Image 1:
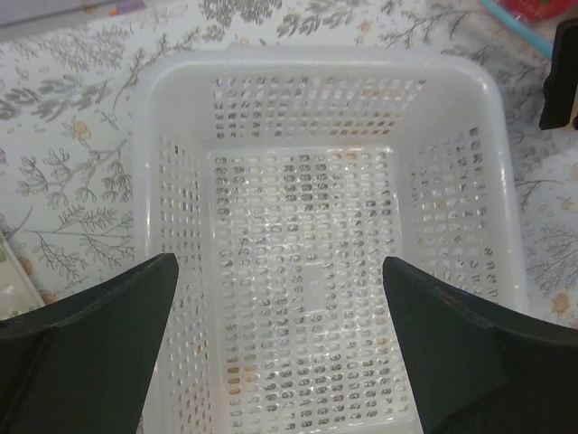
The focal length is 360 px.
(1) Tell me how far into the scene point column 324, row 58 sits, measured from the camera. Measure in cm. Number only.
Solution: 24.1
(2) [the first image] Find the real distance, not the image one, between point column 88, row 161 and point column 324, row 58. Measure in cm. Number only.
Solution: 22.3
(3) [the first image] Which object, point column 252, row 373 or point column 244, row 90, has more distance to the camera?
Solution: point column 252, row 373
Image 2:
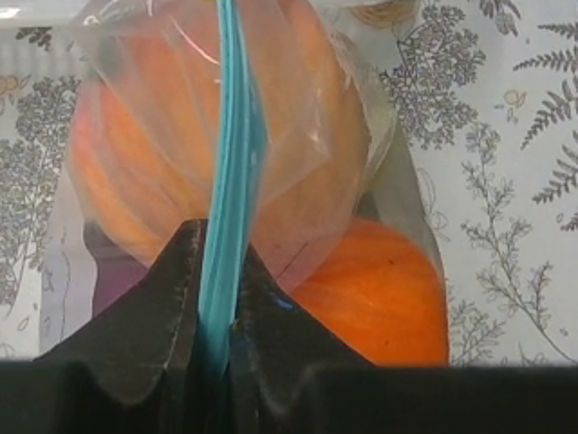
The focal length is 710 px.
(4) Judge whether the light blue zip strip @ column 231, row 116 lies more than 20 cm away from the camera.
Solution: No.
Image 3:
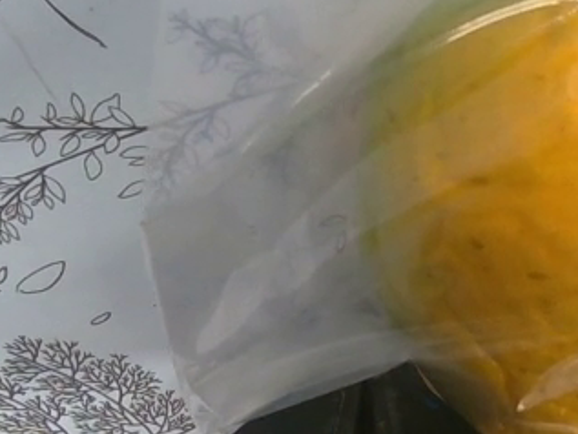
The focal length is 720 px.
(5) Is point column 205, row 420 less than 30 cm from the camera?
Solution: Yes.
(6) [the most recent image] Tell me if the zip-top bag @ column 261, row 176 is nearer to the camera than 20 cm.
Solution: Yes.
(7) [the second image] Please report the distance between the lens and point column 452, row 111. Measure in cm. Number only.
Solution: 38.8
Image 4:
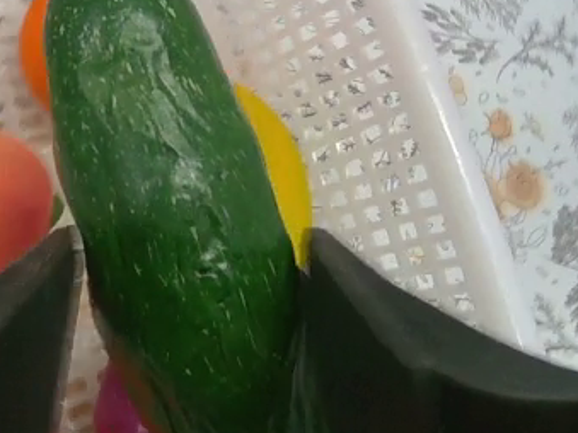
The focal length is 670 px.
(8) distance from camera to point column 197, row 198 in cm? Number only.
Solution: 13.0
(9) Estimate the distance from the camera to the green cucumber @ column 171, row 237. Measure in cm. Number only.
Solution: 12.8
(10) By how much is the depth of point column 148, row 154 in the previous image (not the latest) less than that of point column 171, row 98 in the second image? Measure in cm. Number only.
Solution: 2.7
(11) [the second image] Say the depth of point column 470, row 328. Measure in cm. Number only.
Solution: 37.7
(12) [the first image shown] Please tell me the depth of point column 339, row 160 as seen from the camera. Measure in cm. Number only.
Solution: 35.2
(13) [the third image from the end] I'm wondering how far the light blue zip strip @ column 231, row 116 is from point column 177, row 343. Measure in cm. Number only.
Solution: 3.1
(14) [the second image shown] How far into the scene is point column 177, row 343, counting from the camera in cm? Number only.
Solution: 8.6
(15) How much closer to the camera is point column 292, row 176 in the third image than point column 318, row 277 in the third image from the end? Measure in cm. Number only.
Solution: 6.3
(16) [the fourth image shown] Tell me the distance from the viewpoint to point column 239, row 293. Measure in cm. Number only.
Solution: 13.0
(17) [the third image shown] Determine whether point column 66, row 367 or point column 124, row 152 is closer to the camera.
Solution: point column 124, row 152
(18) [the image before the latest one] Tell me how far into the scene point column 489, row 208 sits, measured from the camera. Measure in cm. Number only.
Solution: 9.1
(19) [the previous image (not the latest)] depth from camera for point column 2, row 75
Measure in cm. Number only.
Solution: 11.0
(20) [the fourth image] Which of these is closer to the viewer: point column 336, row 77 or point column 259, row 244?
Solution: point column 259, row 244
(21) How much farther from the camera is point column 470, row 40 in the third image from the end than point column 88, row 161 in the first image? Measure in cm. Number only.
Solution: 7.6
